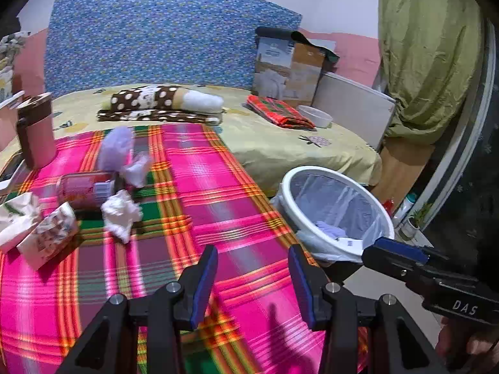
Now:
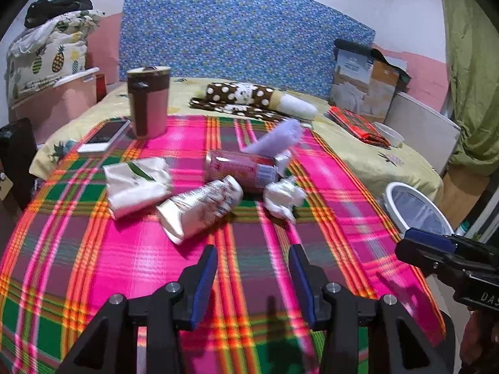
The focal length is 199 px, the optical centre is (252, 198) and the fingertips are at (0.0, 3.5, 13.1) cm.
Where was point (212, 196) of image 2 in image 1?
[43, 227]
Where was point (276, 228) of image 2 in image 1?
[116, 248]
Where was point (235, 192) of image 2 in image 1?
[67, 218]
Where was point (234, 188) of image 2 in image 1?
[66, 215]
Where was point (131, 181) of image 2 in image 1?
[7, 220]
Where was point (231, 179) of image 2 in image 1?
[65, 205]
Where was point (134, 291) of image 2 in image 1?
[19, 315]
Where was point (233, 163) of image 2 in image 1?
[75, 186]
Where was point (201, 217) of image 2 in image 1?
[40, 248]
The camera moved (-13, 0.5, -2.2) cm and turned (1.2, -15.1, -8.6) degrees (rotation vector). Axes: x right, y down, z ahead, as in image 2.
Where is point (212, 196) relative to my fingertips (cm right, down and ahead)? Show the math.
In image 1: (43, 227)
Lens distortion: too large to triangulate
Depth ≈ 17.7 cm
Right of the camera = (x − centre x) × depth / focal length = (212 − 252) × 17.7 / 199 = -3.6 cm
Down from the camera = (y − centre y) × depth / focal length = (196 − 198) × 17.7 / 199 = -0.2 cm
Offset = (right, down, depth) − fingertips = (-3.6, -0.2, 17.7) − (0.0, 3.5, 13.1) = (-3.6, -3.7, 4.6) cm
Between the fingers? no
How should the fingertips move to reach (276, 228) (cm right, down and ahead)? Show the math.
In image 1: (116, 248)
Lens distortion: too large to triangulate
Depth ≈ 22.6 cm
Right of the camera = (x − centre x) × depth / focal length = (276 − 252) × 22.6 / 199 = 2.7 cm
Down from the camera = (y − centre y) × depth / focal length = (228 − 198) × 22.6 / 199 = 3.4 cm
Offset = (right, down, depth) − fingertips = (2.7, 3.4, 22.6) − (0.0, 3.5, 13.1) = (2.7, -0.1, 9.5) cm
Between the fingers? no
